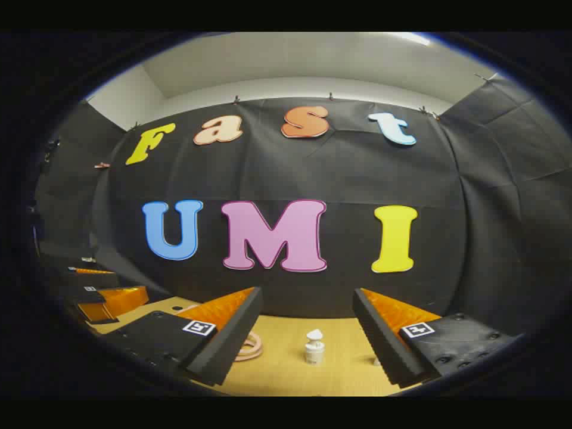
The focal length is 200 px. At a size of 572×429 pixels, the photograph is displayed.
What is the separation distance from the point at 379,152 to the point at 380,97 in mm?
815

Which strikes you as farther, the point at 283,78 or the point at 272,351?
the point at 283,78

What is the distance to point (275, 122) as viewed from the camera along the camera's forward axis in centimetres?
78.6

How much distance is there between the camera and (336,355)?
1.315 ft

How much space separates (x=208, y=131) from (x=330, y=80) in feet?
3.500

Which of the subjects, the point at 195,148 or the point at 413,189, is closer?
the point at 413,189

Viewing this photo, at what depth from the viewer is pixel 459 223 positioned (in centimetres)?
56.6

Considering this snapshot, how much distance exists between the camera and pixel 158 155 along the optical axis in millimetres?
737

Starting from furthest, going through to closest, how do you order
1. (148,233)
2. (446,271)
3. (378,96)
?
(378,96) → (148,233) → (446,271)

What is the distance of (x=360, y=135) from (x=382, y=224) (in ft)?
1.476

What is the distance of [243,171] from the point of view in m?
0.736

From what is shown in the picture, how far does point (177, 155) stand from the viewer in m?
0.751

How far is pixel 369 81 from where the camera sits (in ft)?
3.634

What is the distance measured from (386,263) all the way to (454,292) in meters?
0.439

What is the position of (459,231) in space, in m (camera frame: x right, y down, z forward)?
(0.749, 0.079, 0.559)

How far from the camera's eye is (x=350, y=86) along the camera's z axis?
105.9 cm

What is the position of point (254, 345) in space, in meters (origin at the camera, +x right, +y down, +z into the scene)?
(-0.108, 0.432, 0.426)
